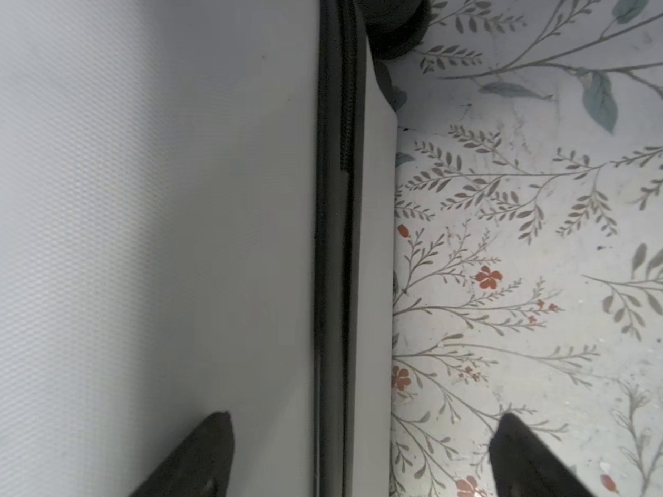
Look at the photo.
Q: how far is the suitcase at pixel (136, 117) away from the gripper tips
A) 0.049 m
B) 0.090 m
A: B) 0.090 m
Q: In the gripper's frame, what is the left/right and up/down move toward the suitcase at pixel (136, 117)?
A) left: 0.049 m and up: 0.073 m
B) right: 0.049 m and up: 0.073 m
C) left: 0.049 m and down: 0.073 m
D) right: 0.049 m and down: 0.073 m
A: A) left: 0.049 m and up: 0.073 m
